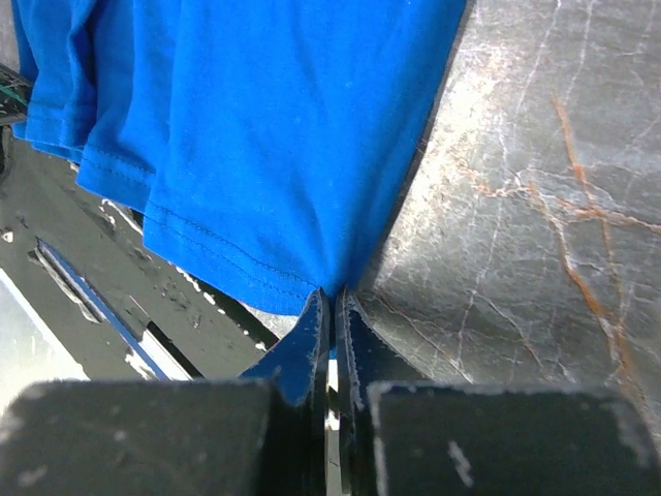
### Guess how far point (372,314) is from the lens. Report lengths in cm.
That's 14.9 cm.

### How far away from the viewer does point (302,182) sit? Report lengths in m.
0.148 m.

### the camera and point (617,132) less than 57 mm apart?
Nope

